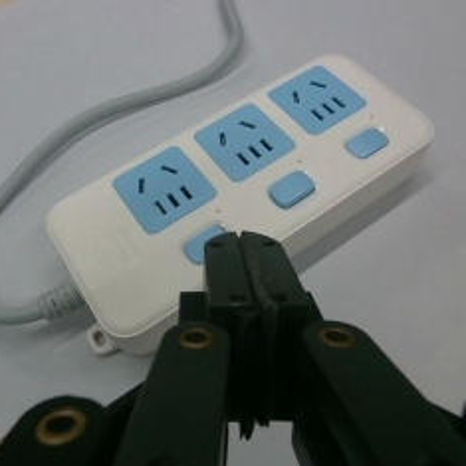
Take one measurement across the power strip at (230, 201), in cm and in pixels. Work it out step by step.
Physical size ≈ 16.5 cm
Edge pixels: (80, 292), (401, 99)
Size in the image = √((401 - 80)² + (292 - 99)²) = 375 px
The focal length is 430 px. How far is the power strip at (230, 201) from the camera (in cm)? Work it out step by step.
Distance from the camera = focal length × physical size / size in the image = 430 × 16.5 / 375 = 18.9 cm
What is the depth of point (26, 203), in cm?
22.1
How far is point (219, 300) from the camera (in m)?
0.082
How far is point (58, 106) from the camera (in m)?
0.253
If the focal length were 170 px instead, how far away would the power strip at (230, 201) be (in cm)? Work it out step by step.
Distance from the camera = focal length × physical size / size in the image = 170 × 16.5 / 375 = 7.5 cm
